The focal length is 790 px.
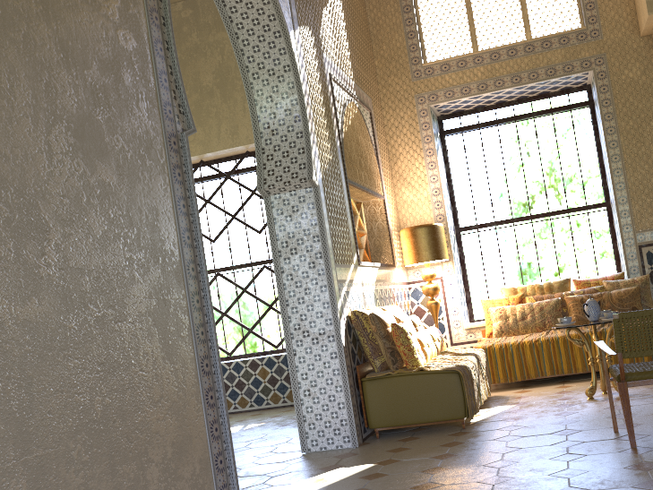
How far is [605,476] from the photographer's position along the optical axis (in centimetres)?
611

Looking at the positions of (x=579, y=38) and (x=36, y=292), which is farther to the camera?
(x=579, y=38)

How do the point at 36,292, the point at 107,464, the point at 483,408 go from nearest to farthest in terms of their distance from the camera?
1. the point at 36,292
2. the point at 107,464
3. the point at 483,408

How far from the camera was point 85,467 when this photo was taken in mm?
4212

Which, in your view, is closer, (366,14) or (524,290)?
(524,290)

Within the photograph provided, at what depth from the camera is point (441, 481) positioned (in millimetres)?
6805

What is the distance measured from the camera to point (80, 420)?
4.24 m

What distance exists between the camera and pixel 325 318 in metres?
9.30

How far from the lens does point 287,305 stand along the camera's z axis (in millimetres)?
9444

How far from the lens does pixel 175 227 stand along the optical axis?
18.8 feet

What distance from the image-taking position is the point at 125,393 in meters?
4.71

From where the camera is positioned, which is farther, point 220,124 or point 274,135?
point 220,124

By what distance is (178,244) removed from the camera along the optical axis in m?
5.72

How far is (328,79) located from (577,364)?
567cm

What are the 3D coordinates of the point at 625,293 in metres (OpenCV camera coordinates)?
(4.73, 0.76, 12.38)

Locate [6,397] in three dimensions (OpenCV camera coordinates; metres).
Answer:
(-1.50, 0.72, 3.74)

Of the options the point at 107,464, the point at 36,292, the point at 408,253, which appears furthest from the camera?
the point at 408,253

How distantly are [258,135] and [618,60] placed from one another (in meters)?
7.00

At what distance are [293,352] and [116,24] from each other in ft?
16.2

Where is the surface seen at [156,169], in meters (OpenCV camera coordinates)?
(-1.19, -0.52, 5.60)

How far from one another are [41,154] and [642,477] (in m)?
4.79

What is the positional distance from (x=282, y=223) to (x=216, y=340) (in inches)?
146

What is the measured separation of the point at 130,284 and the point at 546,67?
412 inches
